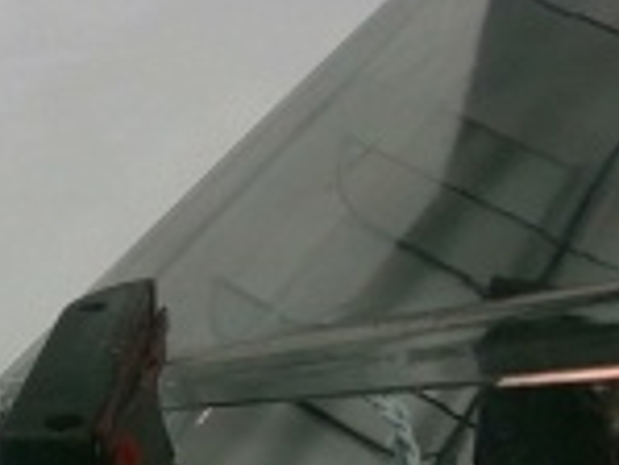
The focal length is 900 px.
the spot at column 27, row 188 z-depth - 24.0 cm
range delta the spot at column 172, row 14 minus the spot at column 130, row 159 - 5.0 cm
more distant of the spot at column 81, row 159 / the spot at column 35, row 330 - the spot at column 81, row 159
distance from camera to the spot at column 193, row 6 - 30.8 cm
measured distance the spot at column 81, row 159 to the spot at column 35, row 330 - 6.0 cm
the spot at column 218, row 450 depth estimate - 19.3 cm
